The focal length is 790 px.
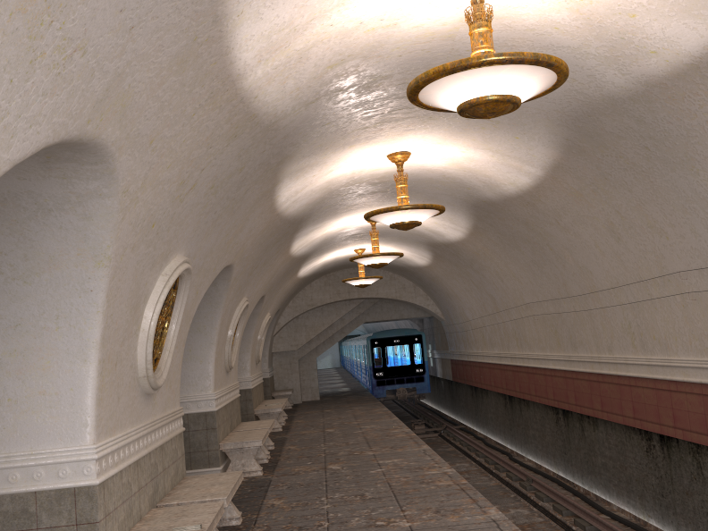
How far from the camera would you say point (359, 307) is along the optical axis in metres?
25.7

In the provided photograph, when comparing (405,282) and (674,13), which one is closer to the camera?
(674,13)

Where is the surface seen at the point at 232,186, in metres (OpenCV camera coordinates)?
(-1.10, -0.72, 7.22)

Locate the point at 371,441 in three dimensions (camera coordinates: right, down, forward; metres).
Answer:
(0.31, 3.09, 13.96)

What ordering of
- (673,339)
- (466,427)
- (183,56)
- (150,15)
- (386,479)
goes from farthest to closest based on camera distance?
1. (466,427)
2. (386,479)
3. (673,339)
4. (183,56)
5. (150,15)

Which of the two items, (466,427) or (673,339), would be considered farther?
(466,427)

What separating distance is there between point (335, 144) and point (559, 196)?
3040 mm

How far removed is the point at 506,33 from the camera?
6.06 meters

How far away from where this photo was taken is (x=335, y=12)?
505 cm

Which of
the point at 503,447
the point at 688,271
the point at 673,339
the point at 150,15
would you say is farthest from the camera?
the point at 503,447

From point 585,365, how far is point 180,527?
7.97 metres

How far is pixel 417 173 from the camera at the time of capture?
36.2 feet

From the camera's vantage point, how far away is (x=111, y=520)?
550 cm

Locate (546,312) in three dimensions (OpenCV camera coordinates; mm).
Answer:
(3316, 807, 13586)

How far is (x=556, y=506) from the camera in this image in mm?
11735

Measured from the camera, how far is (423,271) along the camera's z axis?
68.9 ft

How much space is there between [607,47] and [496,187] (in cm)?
484

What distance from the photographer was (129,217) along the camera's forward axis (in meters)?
5.06

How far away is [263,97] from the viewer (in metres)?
5.79

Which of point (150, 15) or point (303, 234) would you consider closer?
point (150, 15)

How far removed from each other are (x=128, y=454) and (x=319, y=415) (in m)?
14.4

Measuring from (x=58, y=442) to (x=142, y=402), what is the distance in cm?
146

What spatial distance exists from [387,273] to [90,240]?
19.4m
